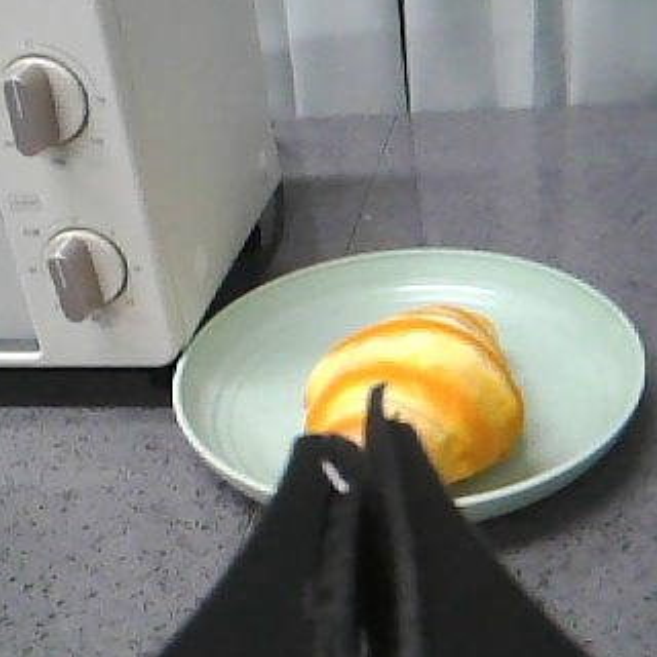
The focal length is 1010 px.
How much distance separates the camera from the plate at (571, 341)? Measure in mm. A rough figure will do.
Answer: approximately 452 millimeters
Compute the lateral displacement of the plate from the center of the fingertips. Measure in mm. A rough figure will do.
Answer: right: 99 millimeters
